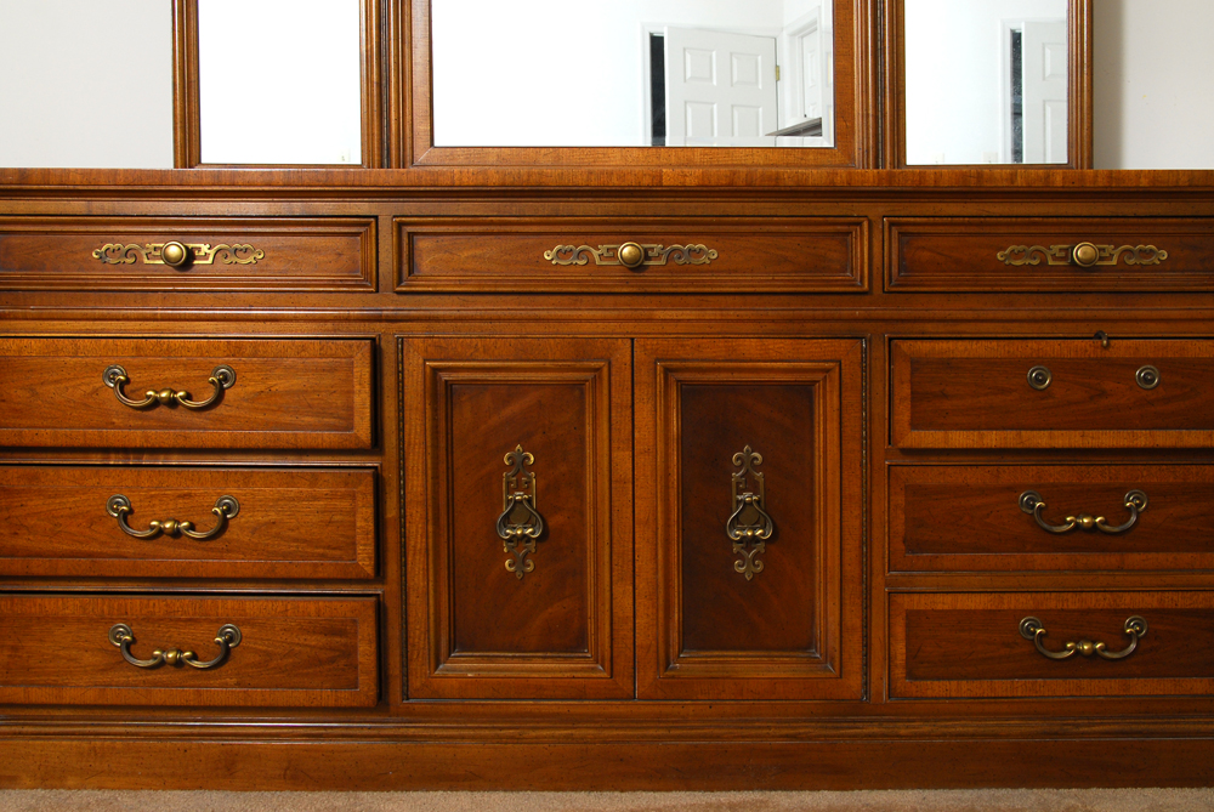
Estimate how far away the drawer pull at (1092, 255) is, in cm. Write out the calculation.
Edges: (997, 254), (1167, 254)
Real size ≈ 21.3 cm
Size in pixels = 1167 − 997 = 170 px
Focal length ≈ 1210 px
Distance = focal length × real size ÷ size in pixels = 1210 × 21.3 ÷ 170 = 151.6 cm
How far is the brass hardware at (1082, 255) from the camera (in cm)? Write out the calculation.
Edges: (996, 255), (1167, 253)
Real size ≈ 21.4 cm
Size in pixels = √((1167 − 996)² + (255 − 253)²) = 171 px
Distance = focal length × real size ÷ size in pixels = 1210 × 21.4 ÷ 171 = 151.4 cm
